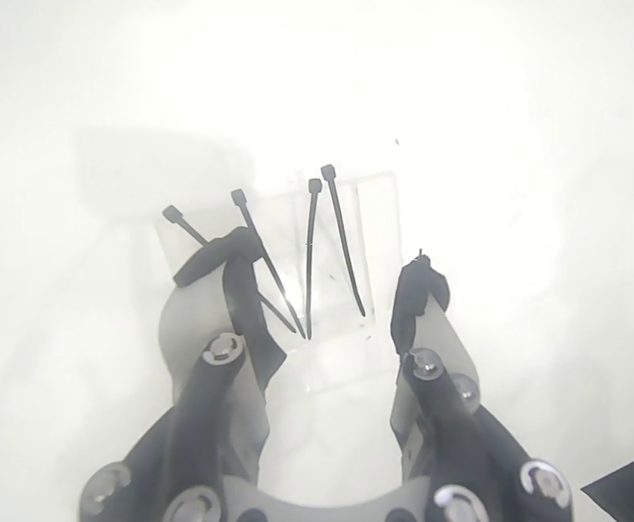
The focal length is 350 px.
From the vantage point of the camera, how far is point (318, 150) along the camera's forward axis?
0.17 m

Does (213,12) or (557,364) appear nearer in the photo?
(213,12)

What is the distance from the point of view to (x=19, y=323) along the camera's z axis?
16.4cm

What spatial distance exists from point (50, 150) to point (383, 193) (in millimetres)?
148

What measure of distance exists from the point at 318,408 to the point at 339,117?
6.52 inches

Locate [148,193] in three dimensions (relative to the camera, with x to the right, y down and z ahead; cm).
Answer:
(-7.5, -3.0, 16.2)

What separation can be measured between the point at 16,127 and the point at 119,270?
0.217 feet

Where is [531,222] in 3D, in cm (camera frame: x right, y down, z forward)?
(13.4, -2.3, 21.1)

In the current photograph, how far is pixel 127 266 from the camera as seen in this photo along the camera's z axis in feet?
0.55

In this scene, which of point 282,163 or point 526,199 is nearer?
point 282,163

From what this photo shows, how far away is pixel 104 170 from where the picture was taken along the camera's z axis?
0.16 metres

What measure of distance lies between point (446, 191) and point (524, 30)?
0.09 meters

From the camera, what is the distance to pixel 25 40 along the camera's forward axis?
141mm

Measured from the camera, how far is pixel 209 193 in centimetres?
16.7

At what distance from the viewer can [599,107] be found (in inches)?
7.95

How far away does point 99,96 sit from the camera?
0.15 m

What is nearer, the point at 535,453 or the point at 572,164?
the point at 572,164
